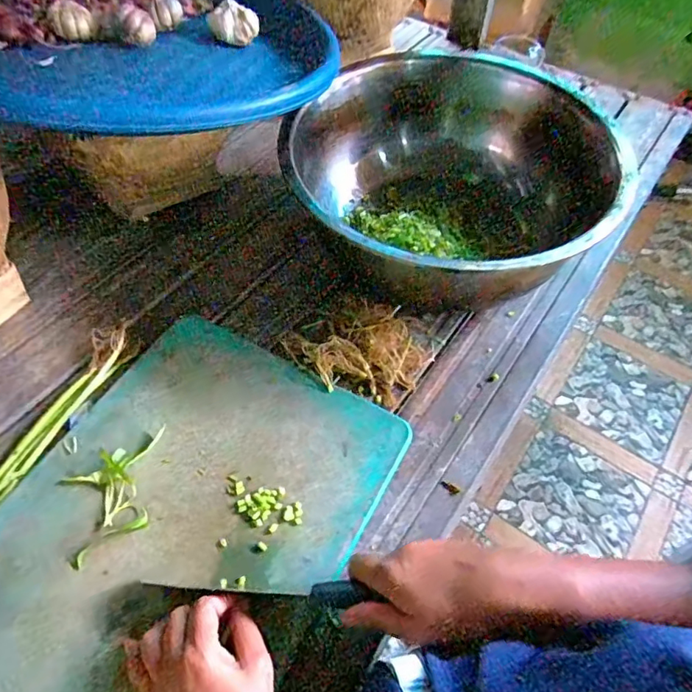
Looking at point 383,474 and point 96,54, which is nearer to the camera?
point 383,474

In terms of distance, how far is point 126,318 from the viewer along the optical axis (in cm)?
58.1

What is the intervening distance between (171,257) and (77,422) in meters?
0.242

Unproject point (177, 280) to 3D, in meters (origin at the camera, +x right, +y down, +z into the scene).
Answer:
(-0.208, -0.082, 0.627)

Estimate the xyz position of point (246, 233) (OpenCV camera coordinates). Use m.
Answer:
(-0.132, -0.149, 0.673)

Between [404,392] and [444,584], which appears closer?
[444,584]

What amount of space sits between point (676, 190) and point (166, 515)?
2.438m

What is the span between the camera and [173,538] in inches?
17.82

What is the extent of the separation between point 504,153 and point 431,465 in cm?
42.3

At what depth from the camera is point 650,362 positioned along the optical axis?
1749 mm

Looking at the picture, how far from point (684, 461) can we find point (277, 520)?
62.56 inches

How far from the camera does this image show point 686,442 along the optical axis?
5.263ft

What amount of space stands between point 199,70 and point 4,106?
0.216 m

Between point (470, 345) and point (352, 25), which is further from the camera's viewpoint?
point (352, 25)

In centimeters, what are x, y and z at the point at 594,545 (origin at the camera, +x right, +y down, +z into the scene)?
(68.4, 54.8, 139.4)

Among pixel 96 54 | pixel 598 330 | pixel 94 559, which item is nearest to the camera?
pixel 94 559

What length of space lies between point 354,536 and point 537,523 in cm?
113.9

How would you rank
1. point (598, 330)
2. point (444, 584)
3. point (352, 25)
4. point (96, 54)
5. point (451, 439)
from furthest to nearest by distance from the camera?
point (598, 330) > point (352, 25) > point (96, 54) > point (451, 439) > point (444, 584)

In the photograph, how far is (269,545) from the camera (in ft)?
1.462

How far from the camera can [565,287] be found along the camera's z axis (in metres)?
0.627

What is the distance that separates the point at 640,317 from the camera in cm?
184.0

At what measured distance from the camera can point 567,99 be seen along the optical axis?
0.623m

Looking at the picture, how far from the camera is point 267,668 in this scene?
371 mm
